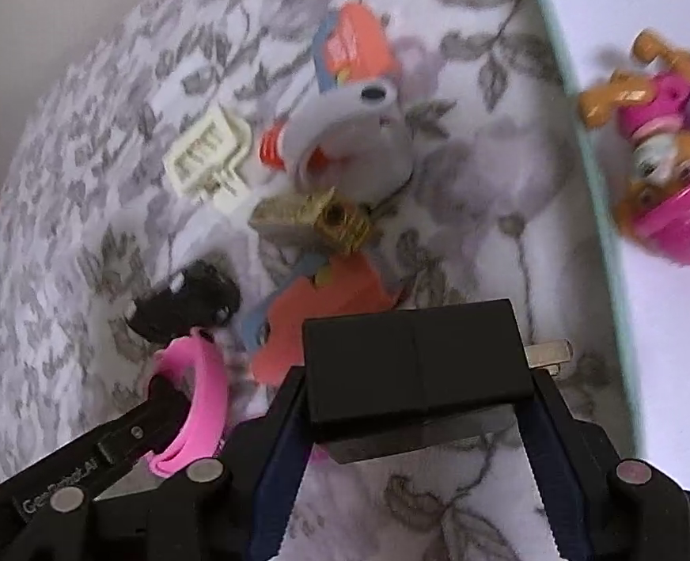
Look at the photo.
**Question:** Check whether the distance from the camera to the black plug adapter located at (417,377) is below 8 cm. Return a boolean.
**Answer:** False

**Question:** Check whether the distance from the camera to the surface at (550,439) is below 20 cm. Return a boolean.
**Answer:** True

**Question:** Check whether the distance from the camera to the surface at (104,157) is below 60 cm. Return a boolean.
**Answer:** True

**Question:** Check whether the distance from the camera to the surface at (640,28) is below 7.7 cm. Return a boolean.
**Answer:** False

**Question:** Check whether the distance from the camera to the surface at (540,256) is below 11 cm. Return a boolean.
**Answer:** False

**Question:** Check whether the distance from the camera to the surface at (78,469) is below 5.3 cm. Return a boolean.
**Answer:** False

